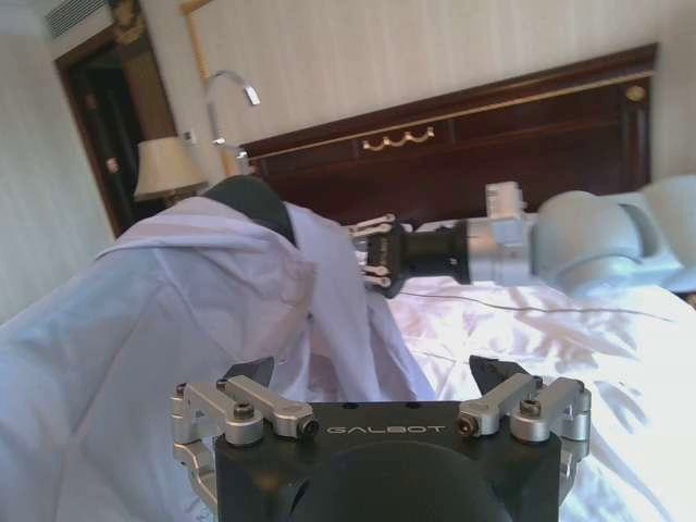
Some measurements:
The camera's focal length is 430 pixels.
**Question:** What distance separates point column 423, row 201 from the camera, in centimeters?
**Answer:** Approximately 202.2 centimeters.

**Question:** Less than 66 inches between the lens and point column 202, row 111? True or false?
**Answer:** false

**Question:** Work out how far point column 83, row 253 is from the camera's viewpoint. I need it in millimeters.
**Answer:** 3446 millimeters from the camera.

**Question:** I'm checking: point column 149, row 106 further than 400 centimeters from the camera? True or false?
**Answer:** false

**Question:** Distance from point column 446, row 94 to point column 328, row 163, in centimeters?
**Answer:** ~69.3 centimeters

